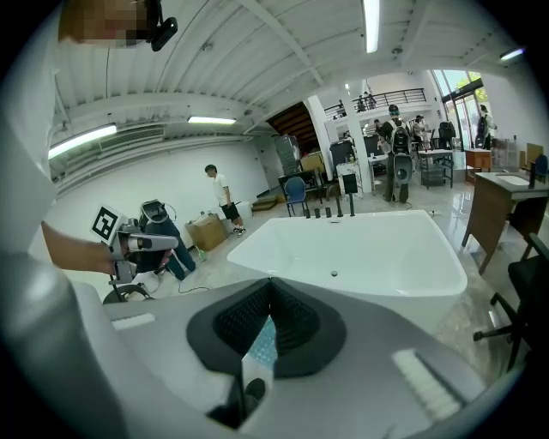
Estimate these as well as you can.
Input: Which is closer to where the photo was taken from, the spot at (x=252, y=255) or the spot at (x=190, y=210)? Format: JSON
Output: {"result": "spot at (x=252, y=255)"}
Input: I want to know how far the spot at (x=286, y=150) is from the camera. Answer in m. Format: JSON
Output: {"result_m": 3.51}
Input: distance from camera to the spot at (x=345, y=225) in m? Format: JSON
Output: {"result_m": 0.99}
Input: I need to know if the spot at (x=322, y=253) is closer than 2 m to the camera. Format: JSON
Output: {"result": true}
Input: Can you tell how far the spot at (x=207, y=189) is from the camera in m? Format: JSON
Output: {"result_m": 3.41}
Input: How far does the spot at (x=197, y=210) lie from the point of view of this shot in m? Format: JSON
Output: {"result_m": 3.17}
